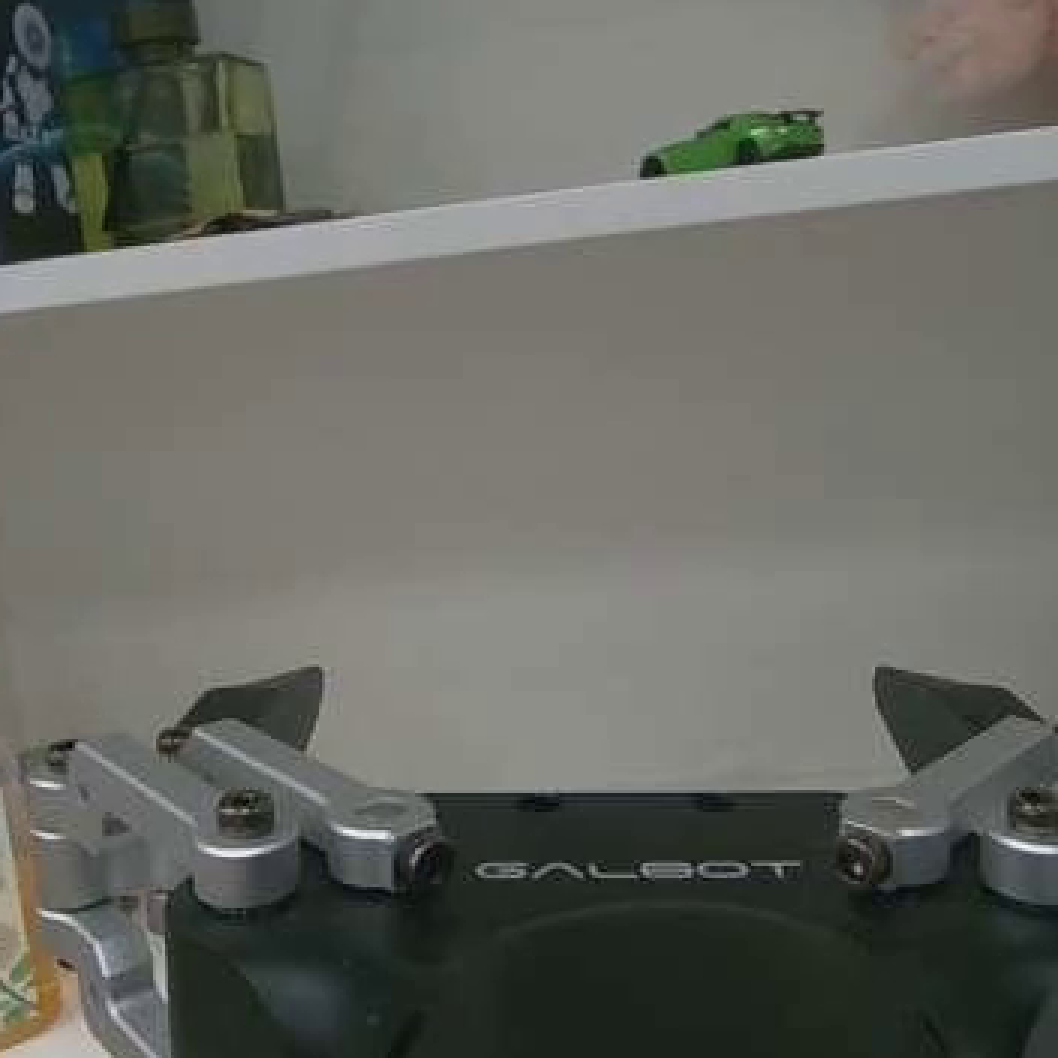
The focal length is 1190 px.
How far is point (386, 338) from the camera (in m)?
0.689
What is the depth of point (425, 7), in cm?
65.6
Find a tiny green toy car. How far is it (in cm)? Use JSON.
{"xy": [746, 139], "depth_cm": 47.2}
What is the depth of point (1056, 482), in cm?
65.5
